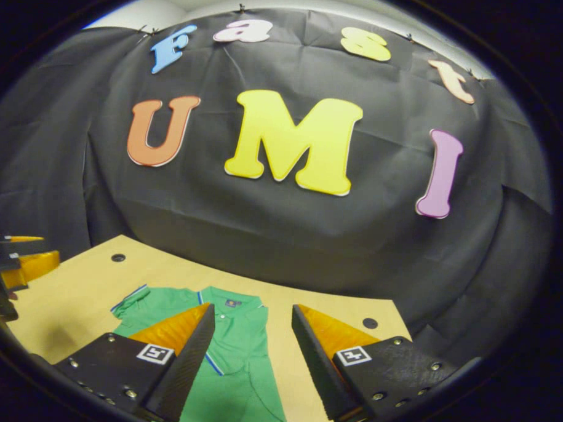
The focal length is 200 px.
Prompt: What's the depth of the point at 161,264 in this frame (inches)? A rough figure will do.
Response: 20 inches.

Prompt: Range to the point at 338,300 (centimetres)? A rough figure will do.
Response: 53 centimetres.

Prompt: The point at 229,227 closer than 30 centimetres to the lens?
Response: No.

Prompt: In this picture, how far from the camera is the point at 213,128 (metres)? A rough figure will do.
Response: 0.50 metres.

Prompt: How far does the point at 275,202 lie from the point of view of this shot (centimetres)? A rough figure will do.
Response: 52 centimetres.

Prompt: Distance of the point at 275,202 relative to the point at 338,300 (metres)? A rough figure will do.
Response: 0.39 metres.

